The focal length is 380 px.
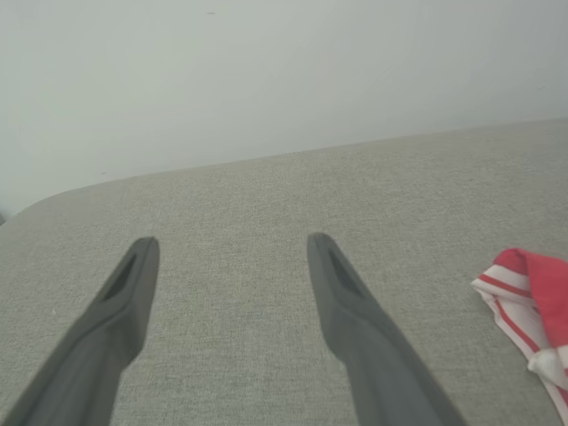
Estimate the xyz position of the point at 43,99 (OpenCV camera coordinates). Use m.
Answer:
(-0.425, -0.203, 0.627)

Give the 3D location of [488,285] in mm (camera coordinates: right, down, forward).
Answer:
(116, 41, 221)

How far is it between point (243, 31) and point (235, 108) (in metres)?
0.120

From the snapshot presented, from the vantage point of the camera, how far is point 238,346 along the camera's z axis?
0.743 feet

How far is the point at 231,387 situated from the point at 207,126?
52.2cm

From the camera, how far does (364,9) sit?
1.817 feet

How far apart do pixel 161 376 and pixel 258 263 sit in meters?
0.107

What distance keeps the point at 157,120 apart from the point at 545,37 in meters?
0.619

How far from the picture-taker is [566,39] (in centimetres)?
57.3

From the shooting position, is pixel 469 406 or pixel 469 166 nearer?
pixel 469 406

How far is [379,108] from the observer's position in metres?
0.633

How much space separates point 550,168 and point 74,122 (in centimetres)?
69.7

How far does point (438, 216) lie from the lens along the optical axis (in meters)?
0.304

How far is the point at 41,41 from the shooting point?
1.880 feet

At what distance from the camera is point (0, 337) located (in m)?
0.260

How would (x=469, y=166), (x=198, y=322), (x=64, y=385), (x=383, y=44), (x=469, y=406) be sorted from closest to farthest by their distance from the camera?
(x=64, y=385)
(x=469, y=406)
(x=198, y=322)
(x=469, y=166)
(x=383, y=44)

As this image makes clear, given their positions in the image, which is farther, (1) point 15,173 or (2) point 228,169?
(1) point 15,173

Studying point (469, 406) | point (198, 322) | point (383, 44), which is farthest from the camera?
point (383, 44)

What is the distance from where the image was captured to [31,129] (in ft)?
2.158

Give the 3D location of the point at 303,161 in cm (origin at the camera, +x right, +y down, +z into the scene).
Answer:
(2.3, -6.2, 45.1)

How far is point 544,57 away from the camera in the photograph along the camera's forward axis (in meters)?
0.587

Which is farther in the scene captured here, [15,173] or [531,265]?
[15,173]

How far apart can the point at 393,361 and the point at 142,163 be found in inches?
27.57
